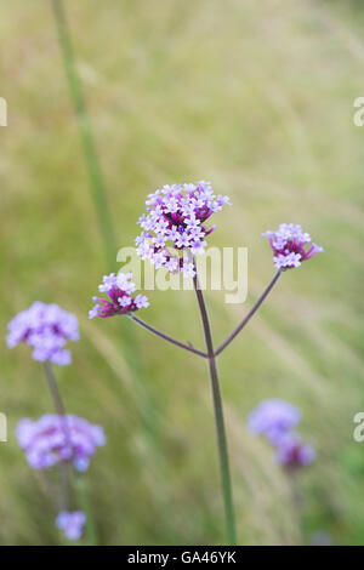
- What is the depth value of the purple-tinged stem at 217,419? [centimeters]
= 32.0
